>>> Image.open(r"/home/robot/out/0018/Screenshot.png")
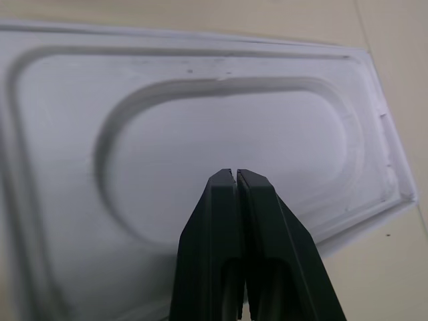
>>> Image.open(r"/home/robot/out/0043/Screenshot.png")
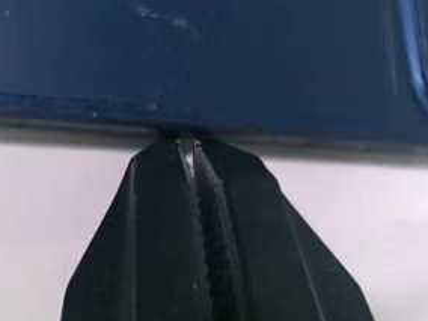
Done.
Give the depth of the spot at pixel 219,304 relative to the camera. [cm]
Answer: 6.6 cm
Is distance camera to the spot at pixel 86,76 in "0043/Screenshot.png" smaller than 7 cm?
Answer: no
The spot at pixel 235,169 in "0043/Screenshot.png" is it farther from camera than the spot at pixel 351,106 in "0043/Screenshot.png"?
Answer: no
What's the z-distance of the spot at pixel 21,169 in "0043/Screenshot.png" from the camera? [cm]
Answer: 9.2 cm
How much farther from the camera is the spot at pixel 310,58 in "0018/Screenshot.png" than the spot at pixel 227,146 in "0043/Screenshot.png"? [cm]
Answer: 5.6 cm
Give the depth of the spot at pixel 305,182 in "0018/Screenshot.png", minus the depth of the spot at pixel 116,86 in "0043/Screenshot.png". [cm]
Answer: 3.3 cm
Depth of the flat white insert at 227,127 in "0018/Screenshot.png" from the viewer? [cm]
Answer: 10.9 cm
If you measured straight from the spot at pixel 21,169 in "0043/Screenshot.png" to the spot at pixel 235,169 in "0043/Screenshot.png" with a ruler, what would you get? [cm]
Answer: 3.6 cm
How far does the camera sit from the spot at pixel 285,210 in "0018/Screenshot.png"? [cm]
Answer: 7.1 cm
